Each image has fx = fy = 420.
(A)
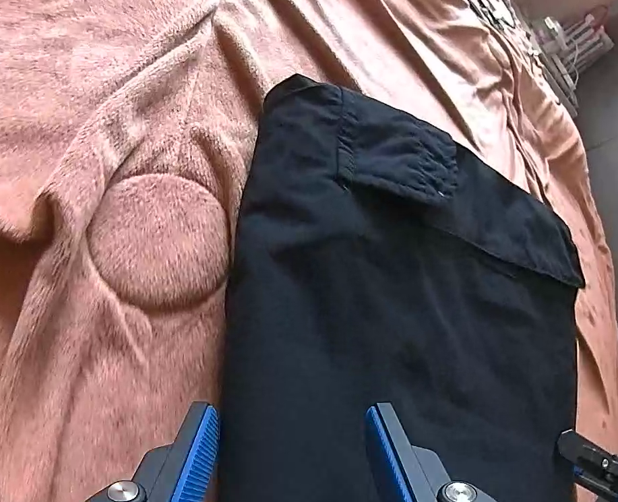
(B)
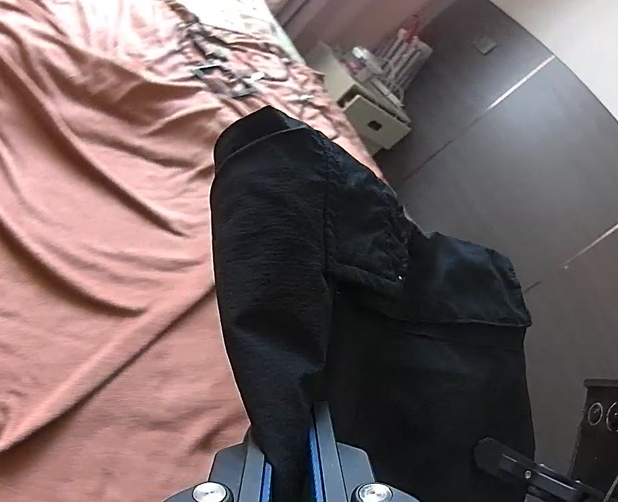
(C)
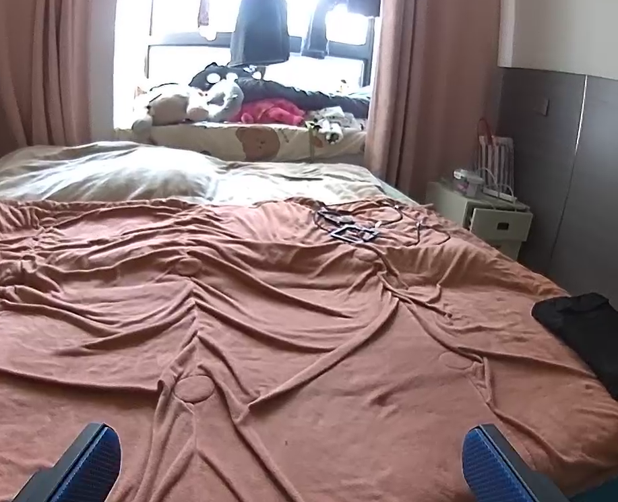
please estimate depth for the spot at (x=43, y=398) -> 42.3 centimetres
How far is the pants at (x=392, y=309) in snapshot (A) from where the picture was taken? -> 15.8 centimetres
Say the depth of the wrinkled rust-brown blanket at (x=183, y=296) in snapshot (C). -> 70.5 centimetres
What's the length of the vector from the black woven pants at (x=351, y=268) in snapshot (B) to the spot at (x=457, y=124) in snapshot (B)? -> 173.0 centimetres
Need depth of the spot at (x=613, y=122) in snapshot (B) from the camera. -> 120.5 centimetres
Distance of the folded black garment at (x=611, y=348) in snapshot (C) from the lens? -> 61.0 centimetres
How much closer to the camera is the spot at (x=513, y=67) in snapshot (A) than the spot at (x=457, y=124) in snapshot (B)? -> 117.8 centimetres
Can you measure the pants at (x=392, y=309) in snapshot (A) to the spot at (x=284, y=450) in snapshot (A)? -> 6.9 centimetres
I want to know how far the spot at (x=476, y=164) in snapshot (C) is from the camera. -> 202.4 centimetres
